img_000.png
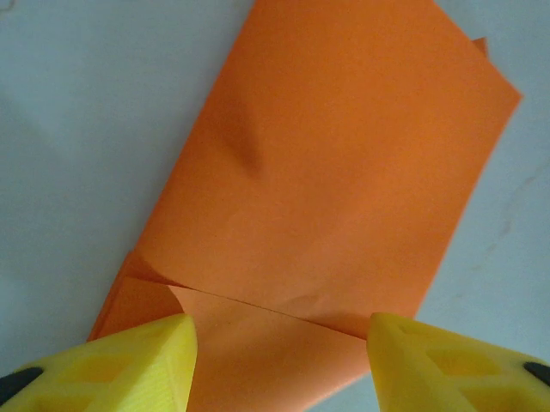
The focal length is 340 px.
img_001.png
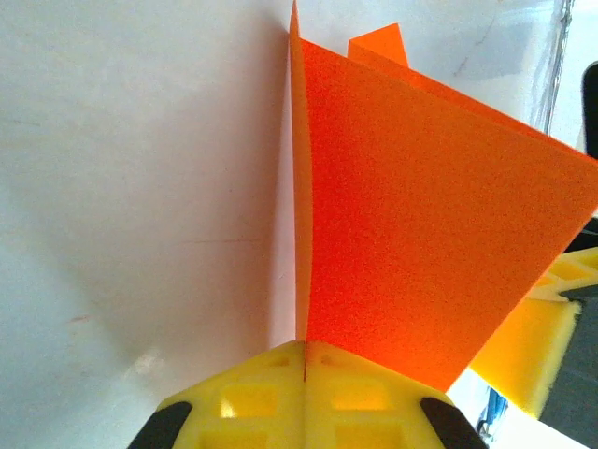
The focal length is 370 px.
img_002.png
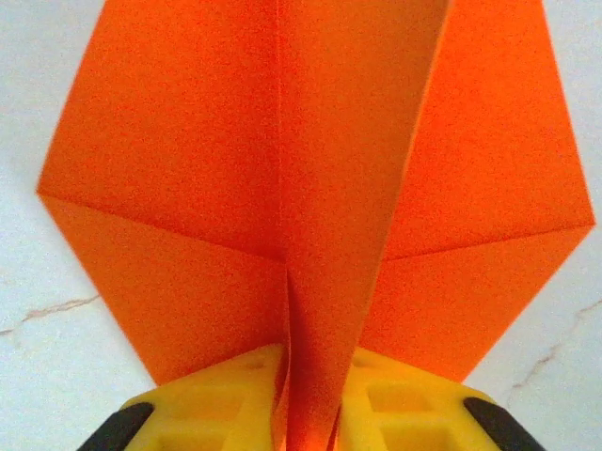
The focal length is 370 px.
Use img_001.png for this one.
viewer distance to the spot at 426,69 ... 16.3 cm
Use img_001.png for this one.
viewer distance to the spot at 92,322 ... 7.8 cm
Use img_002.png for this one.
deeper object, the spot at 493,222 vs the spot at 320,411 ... The spot at 493,222
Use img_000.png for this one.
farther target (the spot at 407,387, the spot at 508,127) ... The spot at 508,127
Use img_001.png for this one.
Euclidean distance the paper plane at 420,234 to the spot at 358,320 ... 3.1 cm
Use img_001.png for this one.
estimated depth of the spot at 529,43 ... 27.1 cm
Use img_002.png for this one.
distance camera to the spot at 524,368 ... 10.8 cm
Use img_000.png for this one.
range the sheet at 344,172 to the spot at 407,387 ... 6.0 cm
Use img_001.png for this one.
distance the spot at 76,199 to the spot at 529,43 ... 32.1 cm
